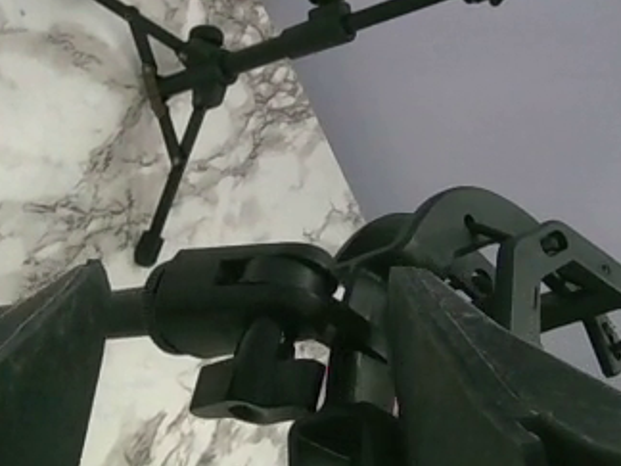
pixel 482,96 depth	62 cm.
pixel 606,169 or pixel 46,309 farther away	Pixel 606,169.
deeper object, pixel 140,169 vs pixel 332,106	Pixel 332,106.
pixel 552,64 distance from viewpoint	58 cm.
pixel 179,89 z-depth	46 cm.
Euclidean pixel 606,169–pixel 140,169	37 cm.
